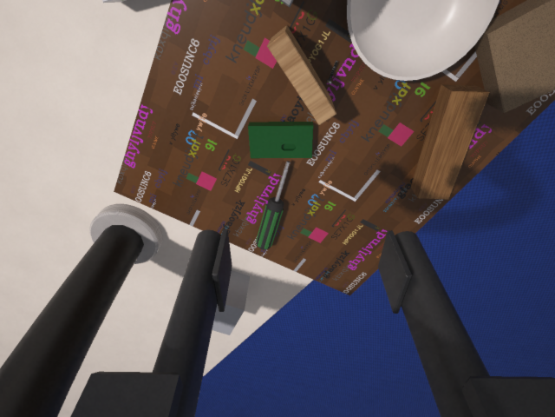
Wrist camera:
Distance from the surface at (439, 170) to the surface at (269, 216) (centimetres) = 19.5 centimetres
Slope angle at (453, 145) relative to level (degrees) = 0 degrees
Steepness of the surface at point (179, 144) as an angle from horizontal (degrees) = 0 degrees
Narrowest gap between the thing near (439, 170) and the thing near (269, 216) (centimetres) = 14.4 centimetres
